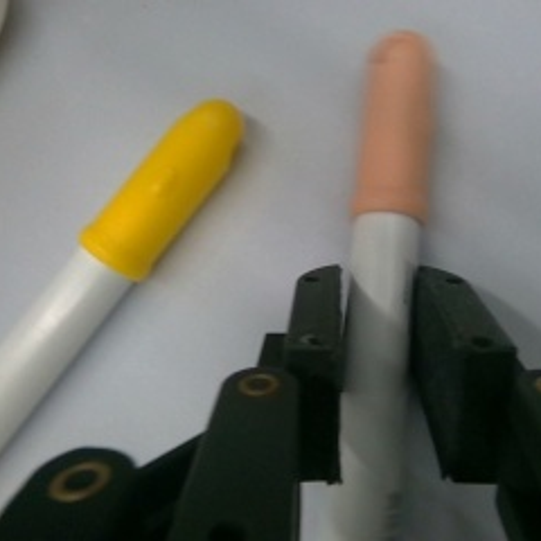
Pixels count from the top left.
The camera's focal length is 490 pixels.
In the real world, how wide is the yellow cap seen at (167, 185)? Report lengths in millimetres.
Answer: 17 mm
What would a ruler say the yellow cap seen at (167, 185) is, lengthwise?
A: 21 mm
B: 46 mm
Answer: B
Work out how far the peach cap seen at (393, 122) is from the camera's viewpoint.
A: 56 mm
B: 493 mm
C: 239 mm
D: 116 mm
Answer: D
